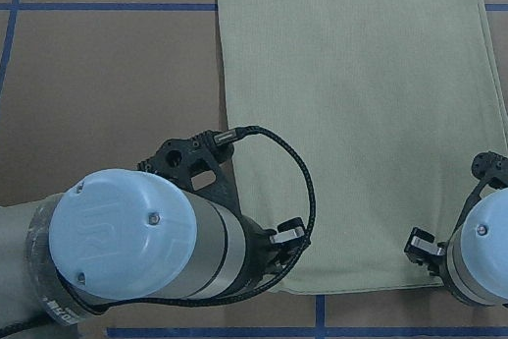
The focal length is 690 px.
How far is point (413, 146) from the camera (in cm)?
82.7
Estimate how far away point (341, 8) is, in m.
0.889
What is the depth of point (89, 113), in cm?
84.9
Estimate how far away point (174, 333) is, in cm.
75.8
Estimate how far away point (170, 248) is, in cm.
41.4
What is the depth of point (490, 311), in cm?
76.6
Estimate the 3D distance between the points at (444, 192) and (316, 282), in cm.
18.3
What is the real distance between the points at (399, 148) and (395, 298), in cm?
17.2
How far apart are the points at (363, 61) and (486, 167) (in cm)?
26.8
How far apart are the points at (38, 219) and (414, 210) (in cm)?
45.5
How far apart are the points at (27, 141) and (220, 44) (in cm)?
25.8
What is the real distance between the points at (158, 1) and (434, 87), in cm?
37.6
